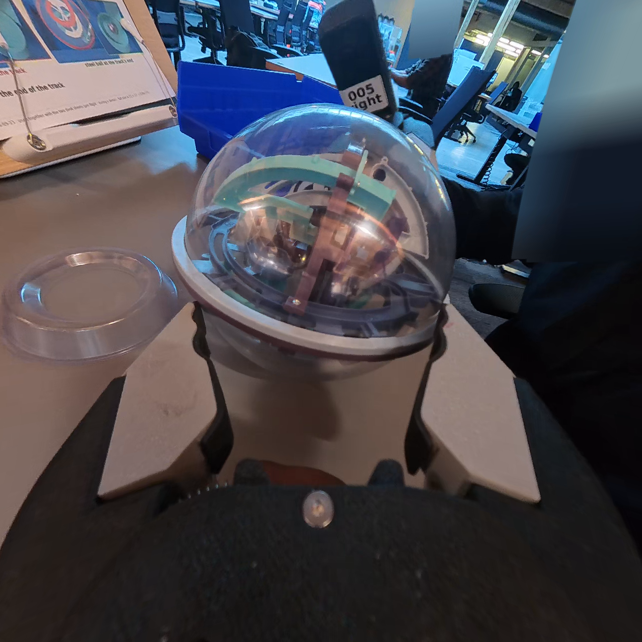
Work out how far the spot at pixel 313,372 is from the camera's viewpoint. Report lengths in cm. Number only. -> 12.9
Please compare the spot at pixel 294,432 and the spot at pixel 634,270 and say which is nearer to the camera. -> spot at pixel 294,432
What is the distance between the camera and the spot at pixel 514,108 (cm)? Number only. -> 479.5
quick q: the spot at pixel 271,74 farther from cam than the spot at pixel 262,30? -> no
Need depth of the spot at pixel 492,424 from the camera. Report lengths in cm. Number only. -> 6.9
